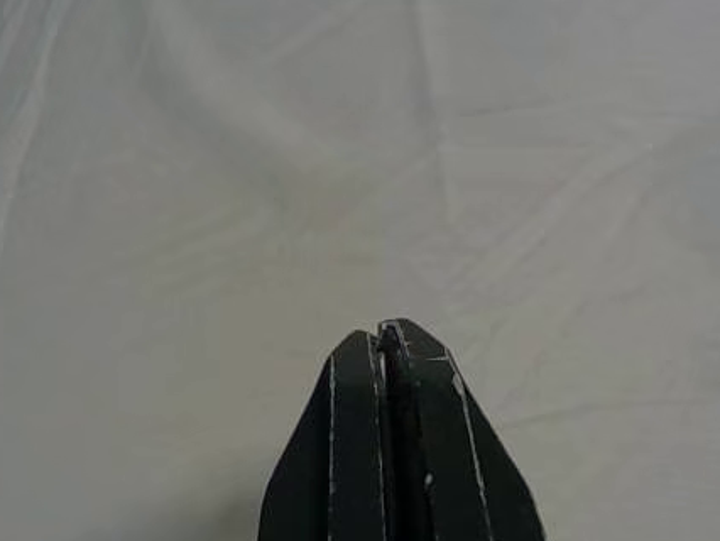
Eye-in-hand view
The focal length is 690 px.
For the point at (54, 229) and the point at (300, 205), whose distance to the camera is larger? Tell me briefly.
Looks like the point at (54, 229).
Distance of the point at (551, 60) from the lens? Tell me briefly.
The point at (551, 60) sits about 0.263 m away.
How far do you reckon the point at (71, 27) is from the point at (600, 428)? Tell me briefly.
Around 0.385 m.
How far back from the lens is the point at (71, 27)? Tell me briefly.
Looks like 0.413 m.
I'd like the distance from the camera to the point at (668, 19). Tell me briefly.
0.257 m.
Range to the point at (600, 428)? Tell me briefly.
0.171 m, roughly.
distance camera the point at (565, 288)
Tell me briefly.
Somewhere near 0.198 m.
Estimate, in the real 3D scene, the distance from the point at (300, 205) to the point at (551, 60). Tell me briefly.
roughly 0.109 m
